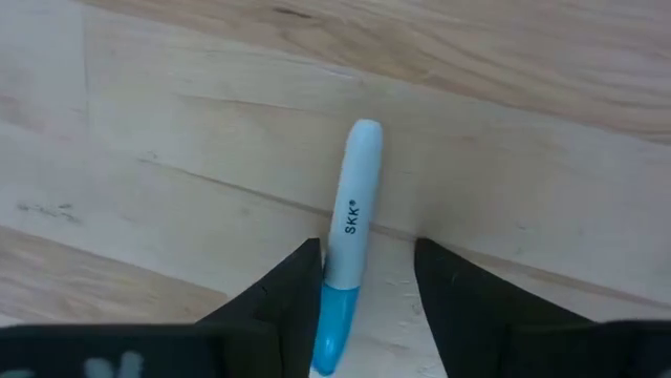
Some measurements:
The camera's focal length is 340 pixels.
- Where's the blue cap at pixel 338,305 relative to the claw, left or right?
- From what I can see, left.
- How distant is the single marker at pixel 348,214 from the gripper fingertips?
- 2.5 centimeters away.
